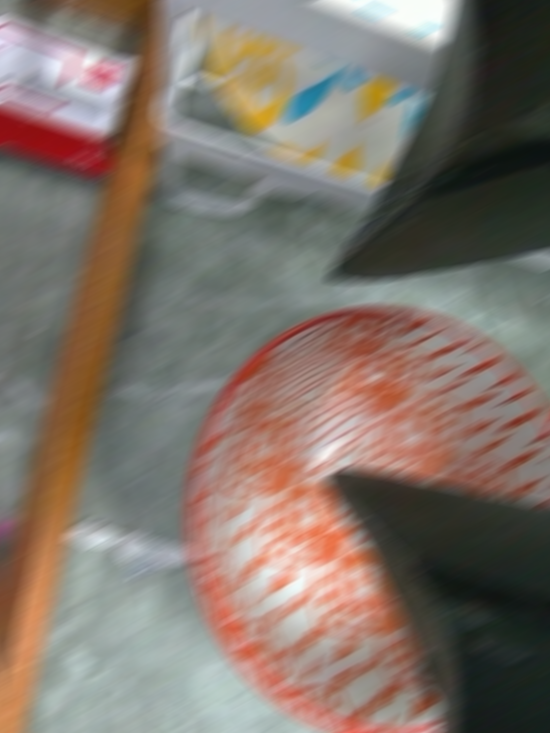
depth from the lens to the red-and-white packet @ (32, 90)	179 mm
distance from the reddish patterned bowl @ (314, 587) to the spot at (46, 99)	197 mm
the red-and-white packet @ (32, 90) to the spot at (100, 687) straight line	209 mm
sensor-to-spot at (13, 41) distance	181 mm
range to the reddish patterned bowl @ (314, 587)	169 mm
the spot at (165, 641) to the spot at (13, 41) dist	221 mm
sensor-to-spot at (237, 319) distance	202 mm
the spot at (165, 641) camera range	172 mm
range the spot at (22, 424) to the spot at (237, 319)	88 mm
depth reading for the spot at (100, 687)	165 mm
